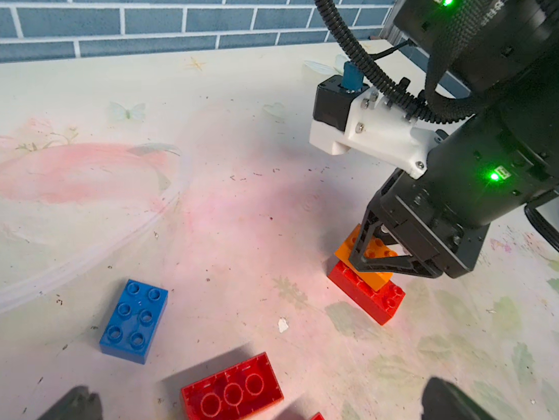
Please estimate how far the blue brick at (127, 339) lies ahead of the gripper tips along its pointing axis. I need it in inches. Just the number. 4.3
The blue brick at (127, 339) sideways from the fingers: how far? I need it in inches. Just the number. Count right as positive. -3.6
